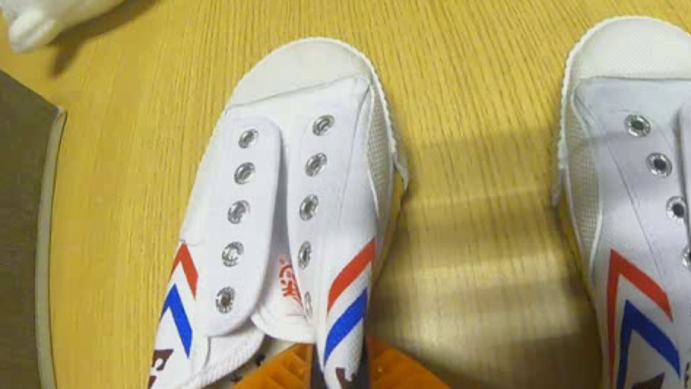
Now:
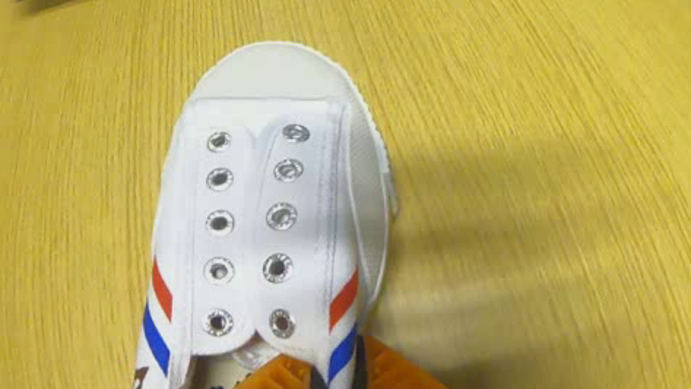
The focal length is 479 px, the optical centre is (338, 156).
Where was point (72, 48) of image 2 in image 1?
[346, 9]
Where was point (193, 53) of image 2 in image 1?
[514, 19]
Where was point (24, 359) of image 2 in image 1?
hidden
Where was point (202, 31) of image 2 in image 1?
out of view
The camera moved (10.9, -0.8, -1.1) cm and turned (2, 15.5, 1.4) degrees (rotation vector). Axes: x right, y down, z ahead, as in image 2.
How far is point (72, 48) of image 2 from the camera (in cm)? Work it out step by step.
Match in image 1: (346, 9)
Lens distortion: too large to triangulate
Depth by eye: about 28.4 cm
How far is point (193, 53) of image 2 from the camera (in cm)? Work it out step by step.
Match in image 1: (514, 19)
Lens distortion: too large to triangulate
Depth by eye: about 26.2 cm
